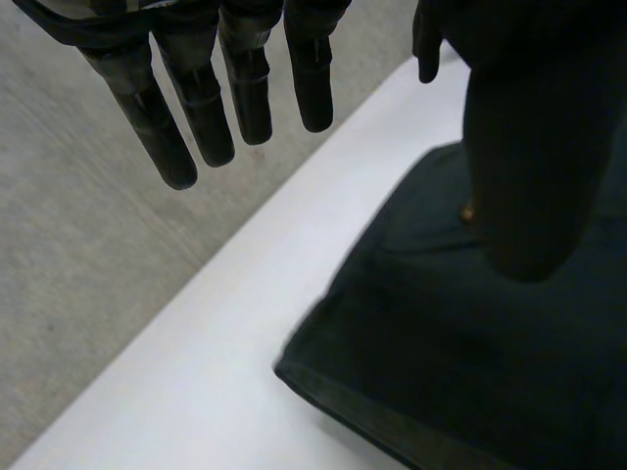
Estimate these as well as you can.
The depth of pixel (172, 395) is 389 millimetres.
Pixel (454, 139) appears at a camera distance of 427 millimetres.
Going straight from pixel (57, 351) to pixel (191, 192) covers 306 millimetres.
